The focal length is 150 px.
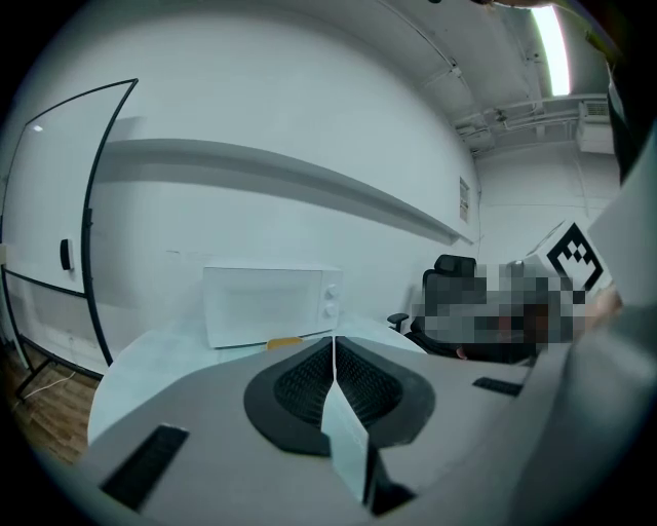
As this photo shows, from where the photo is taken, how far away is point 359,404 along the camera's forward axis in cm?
6.9

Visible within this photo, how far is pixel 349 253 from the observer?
1.024 m

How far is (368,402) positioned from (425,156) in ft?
5.470

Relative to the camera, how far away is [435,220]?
1293 mm

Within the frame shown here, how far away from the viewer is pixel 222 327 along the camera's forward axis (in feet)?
1.210

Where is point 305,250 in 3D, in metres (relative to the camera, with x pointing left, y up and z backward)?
(0.146, 0.069, -0.879)

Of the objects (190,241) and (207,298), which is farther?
(190,241)

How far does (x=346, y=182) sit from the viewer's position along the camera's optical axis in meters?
0.849

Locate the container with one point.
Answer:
(283, 341)

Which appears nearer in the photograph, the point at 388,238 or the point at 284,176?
the point at 284,176

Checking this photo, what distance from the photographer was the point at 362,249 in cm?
107.4

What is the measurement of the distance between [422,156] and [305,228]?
3.951ft

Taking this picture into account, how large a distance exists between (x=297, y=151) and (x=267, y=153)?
0.139 metres

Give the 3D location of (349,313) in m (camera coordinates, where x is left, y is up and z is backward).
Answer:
(-0.100, -0.275, -0.796)

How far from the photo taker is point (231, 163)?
0.627m

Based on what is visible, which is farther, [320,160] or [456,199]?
[456,199]

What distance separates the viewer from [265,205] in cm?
74.4

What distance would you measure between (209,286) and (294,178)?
2.315ft
